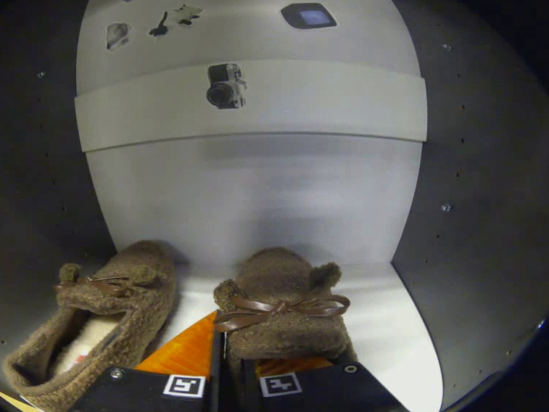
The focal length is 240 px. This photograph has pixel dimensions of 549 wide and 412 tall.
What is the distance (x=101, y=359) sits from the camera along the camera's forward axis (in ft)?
0.23

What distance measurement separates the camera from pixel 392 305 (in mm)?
201

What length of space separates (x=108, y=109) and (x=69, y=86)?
0.06 meters

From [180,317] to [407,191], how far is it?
26.0cm

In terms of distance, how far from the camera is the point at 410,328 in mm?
168

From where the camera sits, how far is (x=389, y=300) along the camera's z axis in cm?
20.8

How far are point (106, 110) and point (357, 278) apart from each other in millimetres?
330

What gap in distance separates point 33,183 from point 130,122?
0.11 meters

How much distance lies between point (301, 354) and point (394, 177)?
191 millimetres

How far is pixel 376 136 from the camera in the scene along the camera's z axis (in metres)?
0.19

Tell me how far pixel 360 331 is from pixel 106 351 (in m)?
0.20

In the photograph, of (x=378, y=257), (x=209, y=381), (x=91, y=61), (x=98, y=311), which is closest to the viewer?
(x=209, y=381)

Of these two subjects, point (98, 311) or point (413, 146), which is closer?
point (98, 311)

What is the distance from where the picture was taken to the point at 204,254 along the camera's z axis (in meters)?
0.25

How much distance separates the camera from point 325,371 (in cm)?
6.5

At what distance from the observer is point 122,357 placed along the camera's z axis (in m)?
0.09

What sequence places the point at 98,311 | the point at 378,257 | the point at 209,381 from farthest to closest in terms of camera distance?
the point at 378,257, the point at 98,311, the point at 209,381

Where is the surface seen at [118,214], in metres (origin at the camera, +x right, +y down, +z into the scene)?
(-0.169, 0.009, 0.220)

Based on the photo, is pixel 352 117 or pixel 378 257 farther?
pixel 378 257

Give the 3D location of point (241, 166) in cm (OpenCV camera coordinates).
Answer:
(-2.8, -4.0, 20.3)

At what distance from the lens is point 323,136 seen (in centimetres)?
19.1

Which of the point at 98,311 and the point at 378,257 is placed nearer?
the point at 98,311

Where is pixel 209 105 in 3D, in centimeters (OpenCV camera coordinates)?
(-5.0, -9.7, 17.7)
